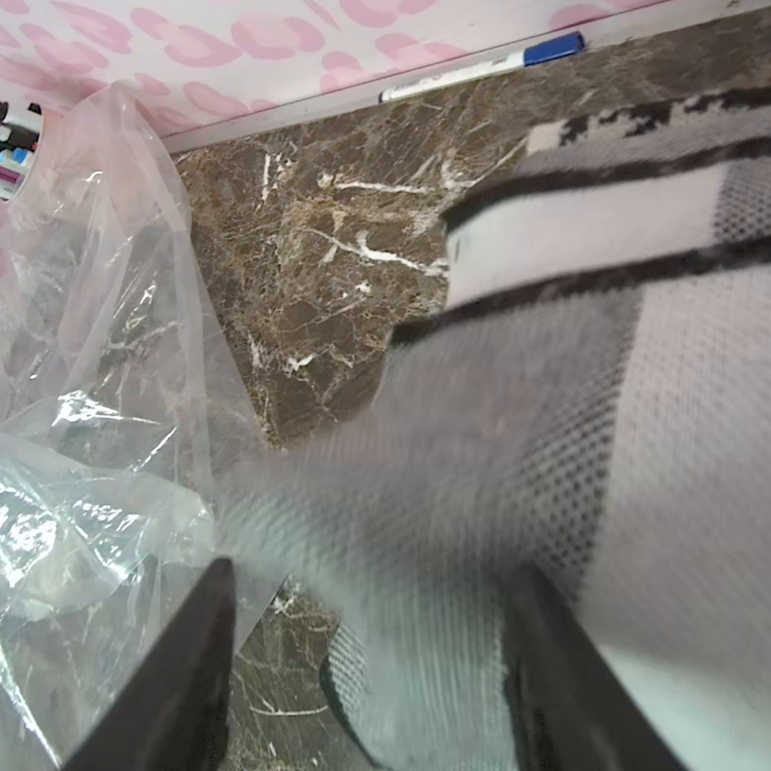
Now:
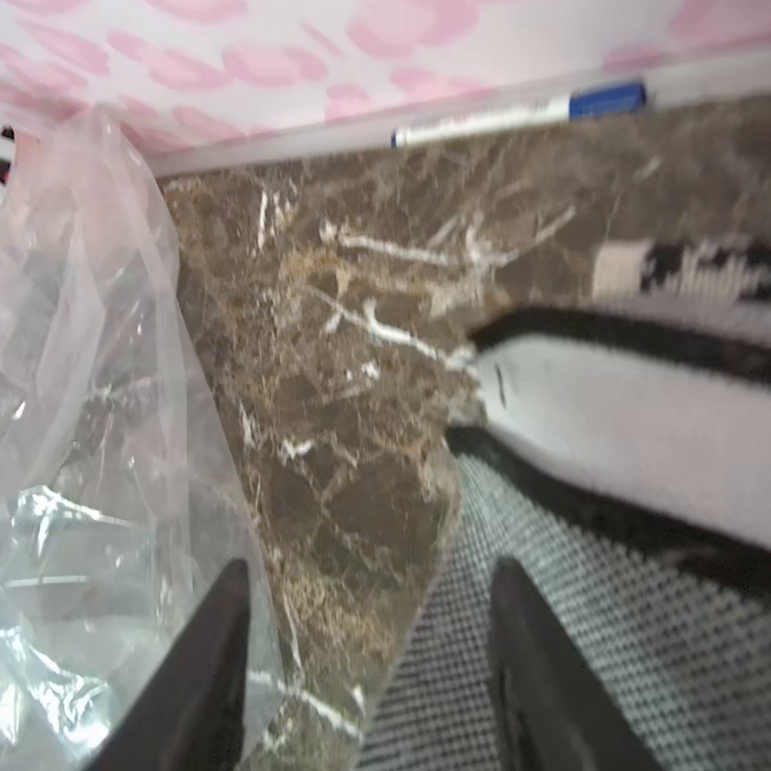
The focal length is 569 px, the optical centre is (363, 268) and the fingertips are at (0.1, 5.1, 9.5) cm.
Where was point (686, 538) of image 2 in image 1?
[560, 280]
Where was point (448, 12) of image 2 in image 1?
out of view
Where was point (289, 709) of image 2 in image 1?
[297, 576]
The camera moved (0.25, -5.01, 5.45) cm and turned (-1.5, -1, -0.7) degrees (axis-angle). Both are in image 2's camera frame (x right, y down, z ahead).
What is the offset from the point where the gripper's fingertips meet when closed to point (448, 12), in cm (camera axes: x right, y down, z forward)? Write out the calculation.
In image 1: out of view, so can't triangulate
Depth ≈ 26.8 cm
Right of the camera ≈ 4.0 cm
Down from the camera ≈ -11.3 cm
Offset = (right, down, depth) - fingertips = (4.0, -11.3, 26.8) - (0.1, 5.1, 9.5) = (3.9, -16.4, 17.3) cm
Between the fingers? no
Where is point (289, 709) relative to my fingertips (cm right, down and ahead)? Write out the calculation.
In image 1: (297, 576)
Lens distortion: small
With the camera's turn undone = (297, 576) rotated by (1.5, 1, 0.7) degrees = (304, 556)
Disparity in y = 556 - 709 = -153 px
Pixels from centre = 556 - 268 = 288 px
Depth = (focal length × move down - pixels from centre × move ahead) / disparity = (569 × (-5.01) - 288 × 5.45) / (-153) = (-2850.69 - 1569.6) / (-153) = -4420.29 / (-153) = 28.9 cm
Right of the camera ≈ -3.8 cm
Down from the camera ≈ 20.9 cm
Offset = (right, down, depth) - fingertips = (-3.8, 20.9, 28.9) - (0.1, 5.1, 9.5) = (-3.9, 15.8, 19.4) cm
Between the fingers? no
